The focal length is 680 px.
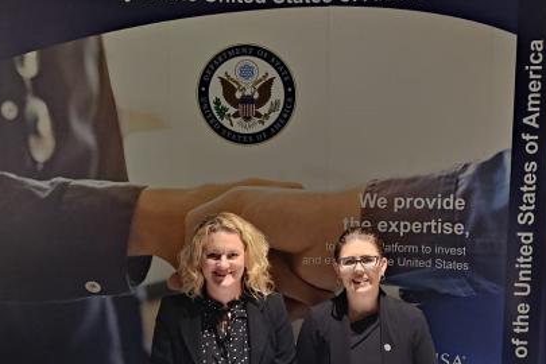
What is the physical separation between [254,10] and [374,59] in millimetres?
419

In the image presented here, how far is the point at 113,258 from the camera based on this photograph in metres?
2.22

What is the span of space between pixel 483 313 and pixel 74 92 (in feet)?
5.03

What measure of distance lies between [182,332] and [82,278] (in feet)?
1.22

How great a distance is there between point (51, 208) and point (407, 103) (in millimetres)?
1206

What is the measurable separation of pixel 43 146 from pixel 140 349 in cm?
73

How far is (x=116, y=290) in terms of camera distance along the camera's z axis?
2227 mm

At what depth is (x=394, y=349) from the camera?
2.23 m

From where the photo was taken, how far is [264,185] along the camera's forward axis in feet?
7.36

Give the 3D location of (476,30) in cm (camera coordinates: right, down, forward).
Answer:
(66, -49, 224)

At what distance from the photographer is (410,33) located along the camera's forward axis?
2.24 metres

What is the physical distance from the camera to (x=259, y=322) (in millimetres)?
2194

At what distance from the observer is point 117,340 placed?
2229 mm

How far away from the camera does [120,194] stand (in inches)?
87.2

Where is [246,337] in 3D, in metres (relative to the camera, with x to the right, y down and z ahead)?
(-0.09, 0.51, 2.18)

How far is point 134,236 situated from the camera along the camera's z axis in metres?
2.22

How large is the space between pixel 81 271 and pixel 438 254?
1.19 m

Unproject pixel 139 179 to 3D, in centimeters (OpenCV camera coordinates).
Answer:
(-43, 0, 222)
